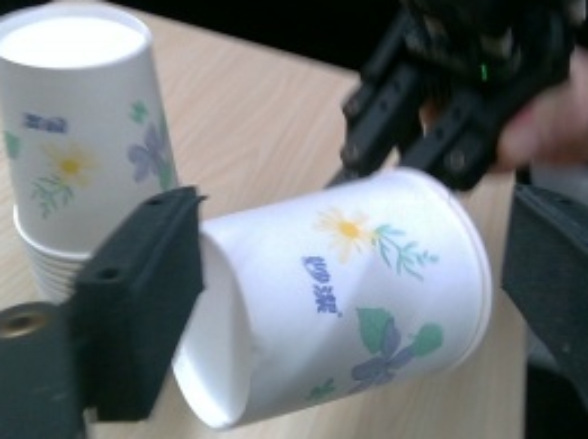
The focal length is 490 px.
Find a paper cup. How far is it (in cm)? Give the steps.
Position in the image: (343, 305)
Edge pixels: (298, 198), (351, 391)
Size in the image = sqrt((351 - 298)**2 + (391 - 198)**2) = 200 px
True size ~ 6.0 cm
Distance = focal length * true size / size in the image = 490 * 6.0 / 200 = 14.7 cm
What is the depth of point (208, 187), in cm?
38.9
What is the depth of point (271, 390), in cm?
13.3
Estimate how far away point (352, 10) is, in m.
0.927
